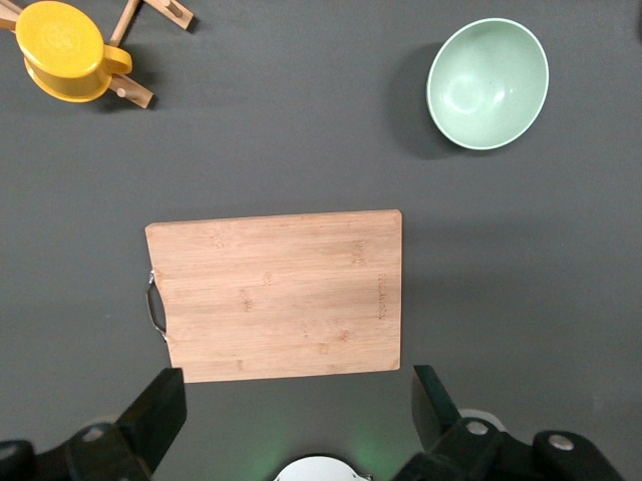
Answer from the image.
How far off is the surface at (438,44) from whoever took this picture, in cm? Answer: 45.7
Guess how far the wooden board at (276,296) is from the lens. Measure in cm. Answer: 53.0
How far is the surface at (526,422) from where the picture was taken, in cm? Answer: 62.0
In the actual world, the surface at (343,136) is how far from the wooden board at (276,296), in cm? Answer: 22.8
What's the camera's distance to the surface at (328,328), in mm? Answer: 547
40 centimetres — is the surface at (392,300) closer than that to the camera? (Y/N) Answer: N
